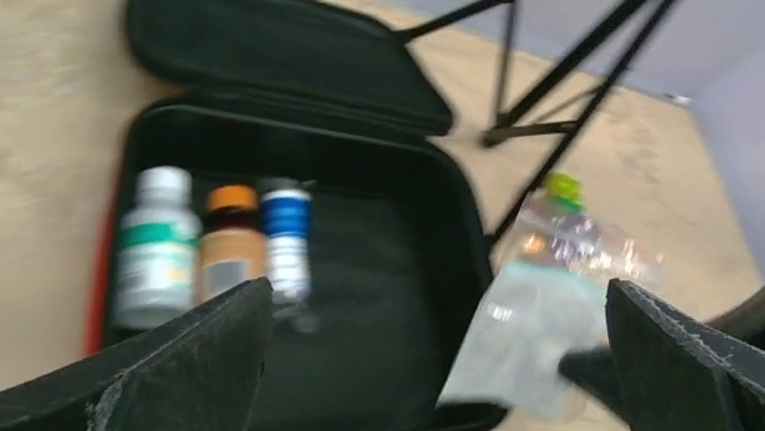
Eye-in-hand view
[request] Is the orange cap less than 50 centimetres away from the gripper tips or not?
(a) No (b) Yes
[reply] b
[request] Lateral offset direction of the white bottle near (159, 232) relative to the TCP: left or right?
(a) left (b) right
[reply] a
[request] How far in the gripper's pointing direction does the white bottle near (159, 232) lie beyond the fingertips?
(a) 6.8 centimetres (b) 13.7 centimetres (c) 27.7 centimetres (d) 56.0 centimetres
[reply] b
